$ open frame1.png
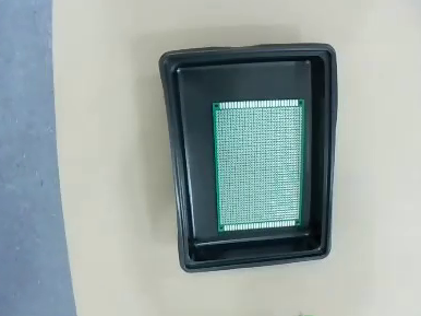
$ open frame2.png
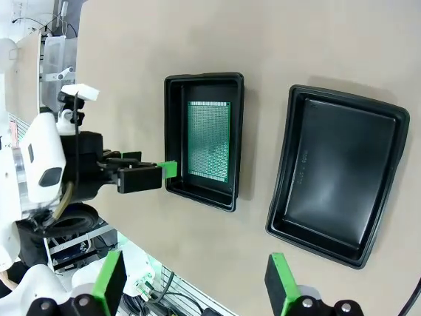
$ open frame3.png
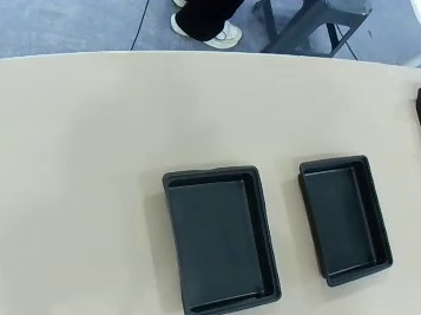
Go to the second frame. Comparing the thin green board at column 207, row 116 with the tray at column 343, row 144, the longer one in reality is the tray.
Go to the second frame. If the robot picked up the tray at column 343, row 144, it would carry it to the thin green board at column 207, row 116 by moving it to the left in the frame.
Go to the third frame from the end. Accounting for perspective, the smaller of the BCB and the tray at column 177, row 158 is the BCB.
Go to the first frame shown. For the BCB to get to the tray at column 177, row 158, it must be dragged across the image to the left.
